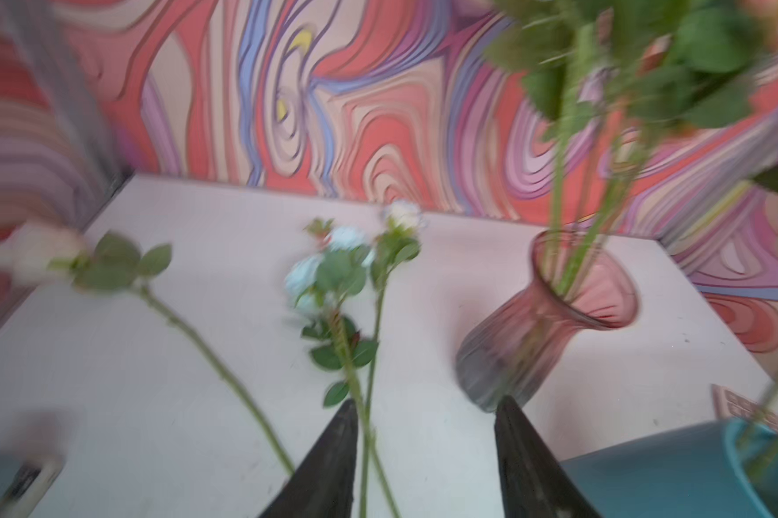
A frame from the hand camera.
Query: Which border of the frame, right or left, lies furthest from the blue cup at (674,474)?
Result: left
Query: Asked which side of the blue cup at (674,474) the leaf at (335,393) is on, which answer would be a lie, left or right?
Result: right
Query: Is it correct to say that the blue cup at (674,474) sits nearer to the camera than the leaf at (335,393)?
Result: yes
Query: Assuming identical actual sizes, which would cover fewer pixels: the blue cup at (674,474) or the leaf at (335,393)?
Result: the leaf
